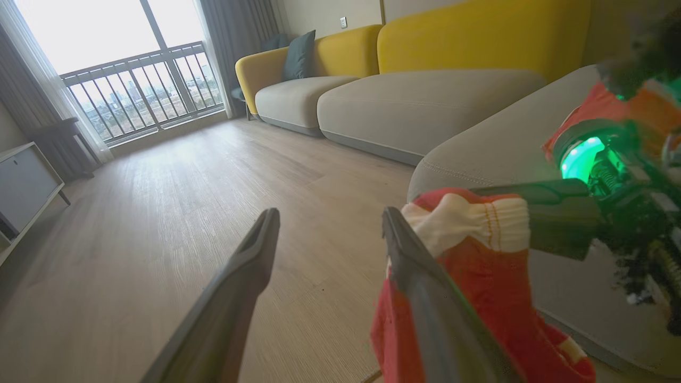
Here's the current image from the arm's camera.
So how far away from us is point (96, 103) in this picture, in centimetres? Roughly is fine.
Approximately 278 centimetres.
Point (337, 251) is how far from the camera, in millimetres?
908 millimetres.
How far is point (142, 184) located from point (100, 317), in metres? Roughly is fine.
Roughly 1.36 metres.
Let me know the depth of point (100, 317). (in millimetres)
The depth is 865 millimetres.
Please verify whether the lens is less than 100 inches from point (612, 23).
Yes.
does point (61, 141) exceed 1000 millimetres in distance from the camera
Yes.
